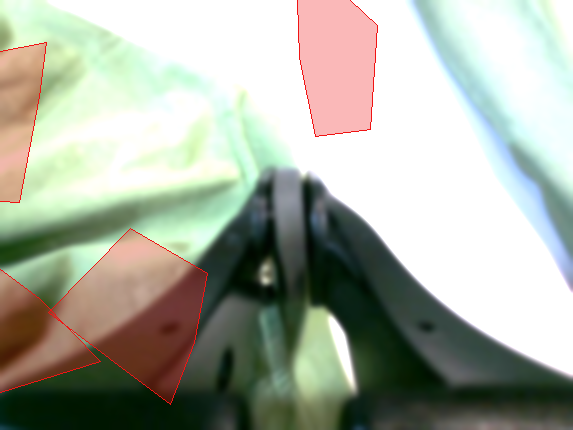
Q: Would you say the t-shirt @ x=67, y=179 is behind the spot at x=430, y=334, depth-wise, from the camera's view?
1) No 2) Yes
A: 2
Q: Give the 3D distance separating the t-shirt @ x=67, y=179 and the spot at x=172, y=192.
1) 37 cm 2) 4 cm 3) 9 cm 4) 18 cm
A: 2
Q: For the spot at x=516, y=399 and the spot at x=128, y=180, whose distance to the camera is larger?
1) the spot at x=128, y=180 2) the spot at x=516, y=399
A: 1
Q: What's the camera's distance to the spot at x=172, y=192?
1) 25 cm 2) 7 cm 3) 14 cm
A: 3
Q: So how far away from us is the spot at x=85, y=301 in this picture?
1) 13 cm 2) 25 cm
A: 1
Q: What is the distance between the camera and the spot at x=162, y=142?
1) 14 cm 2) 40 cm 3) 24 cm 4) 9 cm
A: 1
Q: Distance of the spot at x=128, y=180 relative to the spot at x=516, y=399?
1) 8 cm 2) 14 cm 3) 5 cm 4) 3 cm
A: 2
